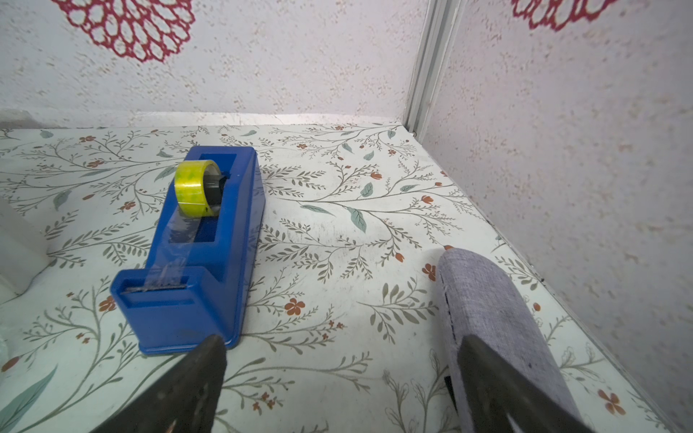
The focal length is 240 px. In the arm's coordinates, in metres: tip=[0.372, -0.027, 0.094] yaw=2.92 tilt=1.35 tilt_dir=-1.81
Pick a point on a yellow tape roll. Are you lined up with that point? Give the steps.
Yellow tape roll: at (192, 187)
Where the gripper would land, going straight down: (338, 413)
Gap right in the image ≈ -0.108 m
Gap up in the image ≈ 0.101 m
Image right, in the arm's axes = (cos(yaw), sin(yaw)) = (cos(2.92), sin(2.92)) = (-0.976, 0.220)
Image up, in the arm's axes = (-sin(yaw), cos(yaw)) = (-0.220, -0.976)
Move = gap right × image right + gap up × image up = -0.108 × (-0.976, 0.220) + 0.101 × (-0.220, -0.976) = (0.083, -0.122) m
Target = tip + move = (0.372, -0.027) + (0.083, -0.122) = (0.455, -0.149) m
Distance to move = √(0.083² + (-0.122)²) = 0.148 m
Lined up (within 0.02 m)? 0.148 ≥ 0.02, so no
